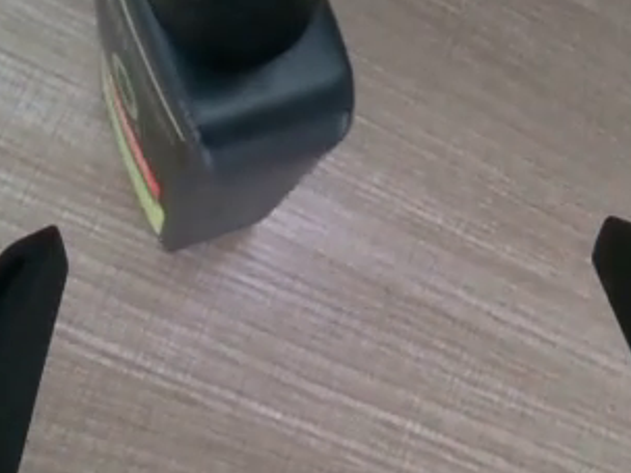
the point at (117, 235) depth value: 21.4cm
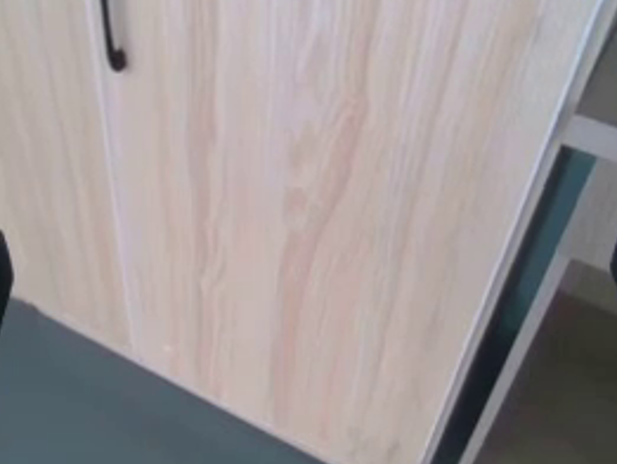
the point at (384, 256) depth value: 76.8cm
